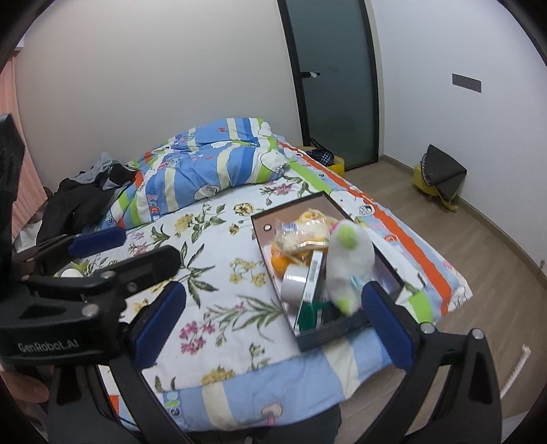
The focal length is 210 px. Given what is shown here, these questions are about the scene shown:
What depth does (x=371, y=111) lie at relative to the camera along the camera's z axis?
163.9 centimetres

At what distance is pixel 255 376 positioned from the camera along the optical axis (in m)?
0.31

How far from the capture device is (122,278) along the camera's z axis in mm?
74

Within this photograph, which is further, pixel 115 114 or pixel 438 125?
pixel 438 125

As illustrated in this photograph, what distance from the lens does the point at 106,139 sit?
3.319 feet

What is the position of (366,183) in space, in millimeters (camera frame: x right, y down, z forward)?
(803, -341, 1707)

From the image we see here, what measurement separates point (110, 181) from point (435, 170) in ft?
6.85

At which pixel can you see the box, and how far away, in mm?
(328, 333), 304 mm

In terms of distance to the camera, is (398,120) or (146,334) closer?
(146,334)

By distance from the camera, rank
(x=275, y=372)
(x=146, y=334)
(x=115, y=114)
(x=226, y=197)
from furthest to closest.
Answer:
(x=115, y=114) → (x=226, y=197) → (x=275, y=372) → (x=146, y=334)

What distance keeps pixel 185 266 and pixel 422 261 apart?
66.8cm

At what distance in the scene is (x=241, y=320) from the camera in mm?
417

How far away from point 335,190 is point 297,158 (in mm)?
373

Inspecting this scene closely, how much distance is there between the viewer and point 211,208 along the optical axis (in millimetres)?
798

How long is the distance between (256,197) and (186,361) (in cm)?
61.0

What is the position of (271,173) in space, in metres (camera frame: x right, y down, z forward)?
(-0.016, -0.201, 0.849)

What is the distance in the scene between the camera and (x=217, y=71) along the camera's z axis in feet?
3.57

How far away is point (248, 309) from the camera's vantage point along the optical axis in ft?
1.44
